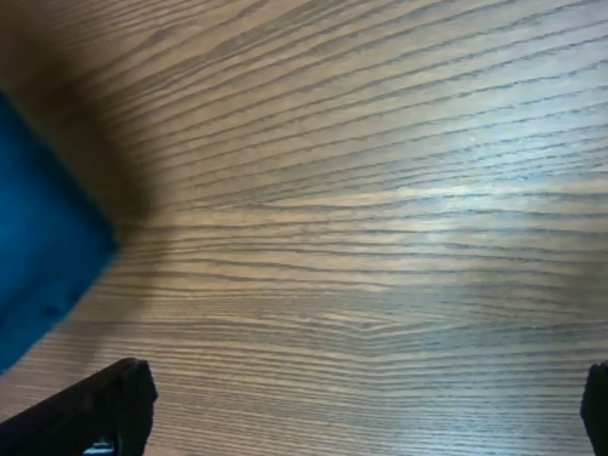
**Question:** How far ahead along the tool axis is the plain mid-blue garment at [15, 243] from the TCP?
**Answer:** approximately 0.139 m

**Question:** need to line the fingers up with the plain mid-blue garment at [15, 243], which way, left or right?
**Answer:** left

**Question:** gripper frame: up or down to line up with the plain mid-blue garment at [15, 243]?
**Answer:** down

